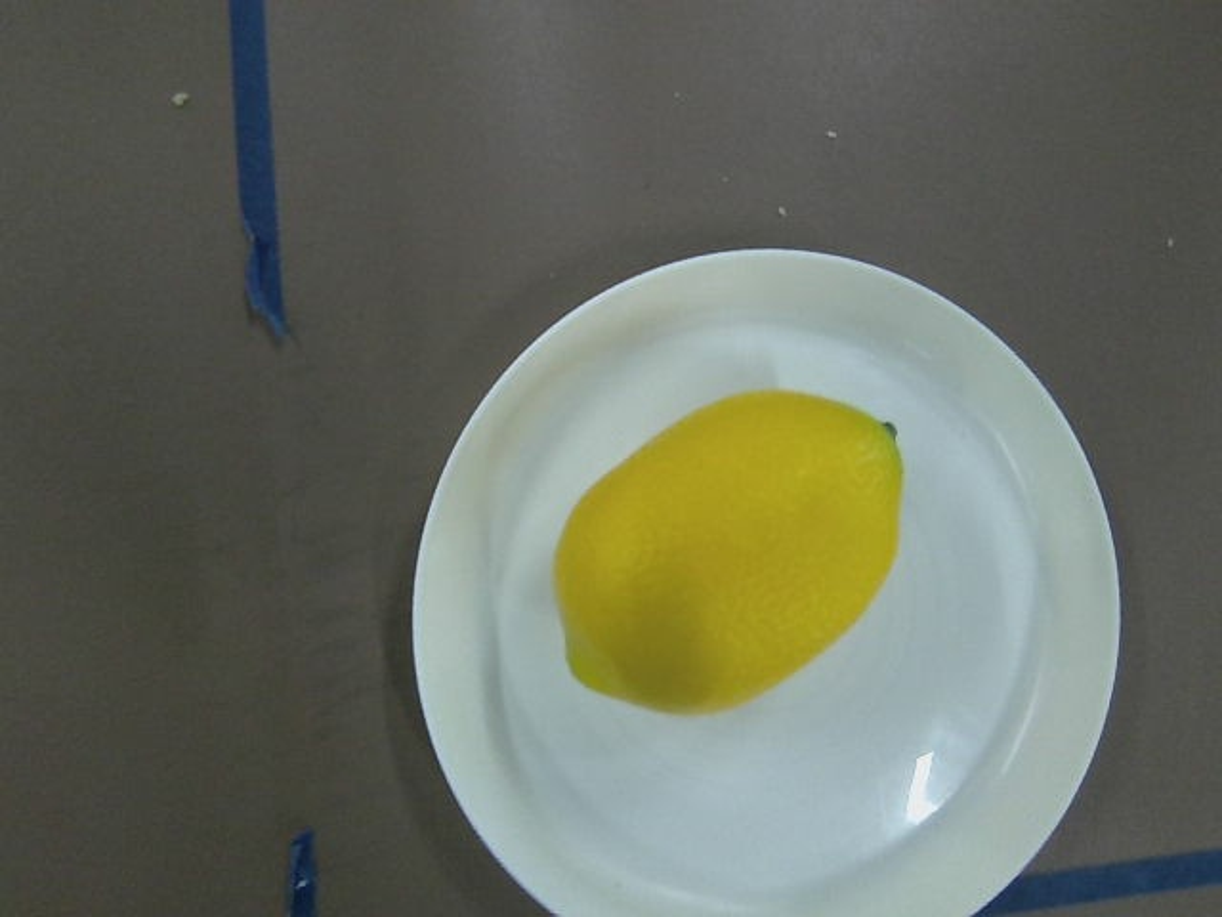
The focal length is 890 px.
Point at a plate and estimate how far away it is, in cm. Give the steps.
Pixel: (902, 774)
Edges: (415, 583), (1116, 583)
Size in pixels = 1116 − 415 = 701 px
True size ≈ 18.9 cm
Distance from the camera = focal length × true size ÷ size in pixels = 890 × 18.9 ÷ 701 = 24.0 cm
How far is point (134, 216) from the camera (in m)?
0.241
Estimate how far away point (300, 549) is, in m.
0.239
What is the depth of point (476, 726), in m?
0.229
